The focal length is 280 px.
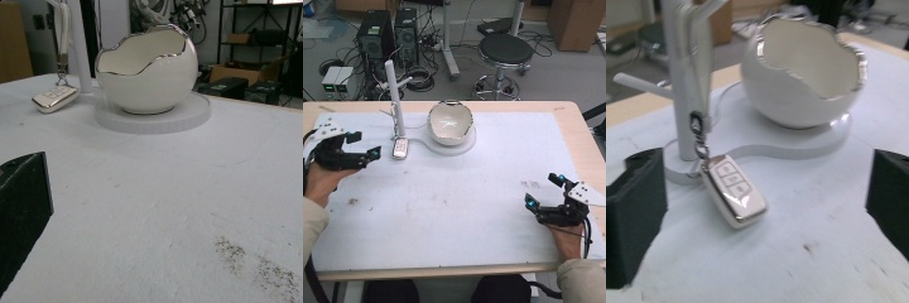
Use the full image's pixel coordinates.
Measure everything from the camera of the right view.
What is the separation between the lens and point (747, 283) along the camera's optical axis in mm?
194

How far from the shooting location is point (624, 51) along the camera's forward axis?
1.98m

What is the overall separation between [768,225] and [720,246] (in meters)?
0.04

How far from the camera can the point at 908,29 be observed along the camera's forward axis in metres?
3.07

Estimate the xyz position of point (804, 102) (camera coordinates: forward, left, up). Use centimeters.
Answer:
(26.7, -4.5, 4.7)

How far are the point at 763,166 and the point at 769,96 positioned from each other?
0.07m

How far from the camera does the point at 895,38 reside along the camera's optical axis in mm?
2833

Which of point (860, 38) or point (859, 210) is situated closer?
point (859, 210)

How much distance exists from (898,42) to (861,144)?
2919 mm

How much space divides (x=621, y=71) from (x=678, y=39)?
5.957ft

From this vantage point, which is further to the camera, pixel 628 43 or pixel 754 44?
pixel 628 43

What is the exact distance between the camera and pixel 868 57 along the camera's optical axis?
1.819 feet

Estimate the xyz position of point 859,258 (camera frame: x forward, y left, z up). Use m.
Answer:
(0.220, -0.079, -0.084)

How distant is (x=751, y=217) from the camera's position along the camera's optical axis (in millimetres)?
221

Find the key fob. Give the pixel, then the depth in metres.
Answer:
(735, 200), 0.224 metres

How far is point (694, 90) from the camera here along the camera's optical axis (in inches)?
8.49

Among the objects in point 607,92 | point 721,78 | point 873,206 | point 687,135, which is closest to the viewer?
point 873,206

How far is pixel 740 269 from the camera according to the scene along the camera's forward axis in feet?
0.66
